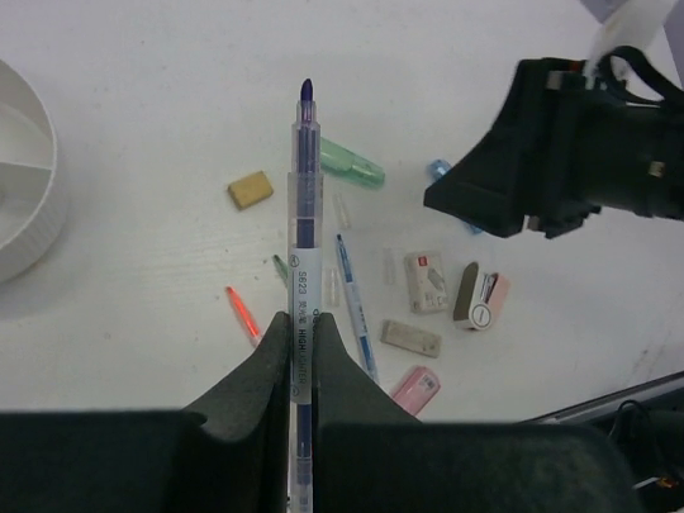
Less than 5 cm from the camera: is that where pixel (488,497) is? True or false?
true
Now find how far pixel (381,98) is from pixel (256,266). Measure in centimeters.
approximately 21.8 cm
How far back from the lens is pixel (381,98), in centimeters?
approximately 49.9 cm
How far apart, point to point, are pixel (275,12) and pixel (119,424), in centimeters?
approximately 50.7 cm
